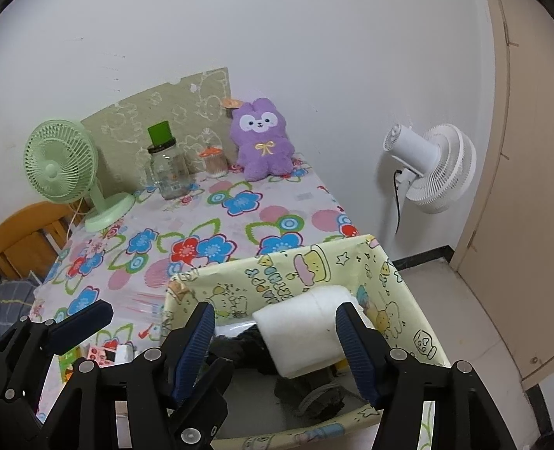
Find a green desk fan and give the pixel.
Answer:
[60, 163]

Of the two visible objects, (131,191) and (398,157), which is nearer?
(398,157)

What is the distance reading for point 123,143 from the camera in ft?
1.846

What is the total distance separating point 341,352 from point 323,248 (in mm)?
92

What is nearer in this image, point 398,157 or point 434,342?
point 434,342

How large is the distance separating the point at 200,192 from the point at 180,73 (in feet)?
1.101

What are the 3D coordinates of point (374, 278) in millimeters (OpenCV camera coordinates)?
(90, 48, 203)

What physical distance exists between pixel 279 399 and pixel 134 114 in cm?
70.9

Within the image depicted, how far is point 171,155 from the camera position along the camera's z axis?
49.6 cm

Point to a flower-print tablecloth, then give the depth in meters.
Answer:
[214, 228], 0.424 meters

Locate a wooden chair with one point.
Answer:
[23,236]

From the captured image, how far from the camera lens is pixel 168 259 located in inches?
14.59

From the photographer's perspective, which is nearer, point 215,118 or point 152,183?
point 215,118

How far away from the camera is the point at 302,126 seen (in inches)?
25.55

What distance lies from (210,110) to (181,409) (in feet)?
2.151

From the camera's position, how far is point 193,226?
0.439 m

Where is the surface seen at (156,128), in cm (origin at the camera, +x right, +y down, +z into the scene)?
(-26.5, -22.0, 45.6)

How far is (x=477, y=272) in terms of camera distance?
2.946ft

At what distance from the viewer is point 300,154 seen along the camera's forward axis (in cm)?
66.1

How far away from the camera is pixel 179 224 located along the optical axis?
1.487 ft

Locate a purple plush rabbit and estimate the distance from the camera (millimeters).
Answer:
(263, 138), 530 millimeters
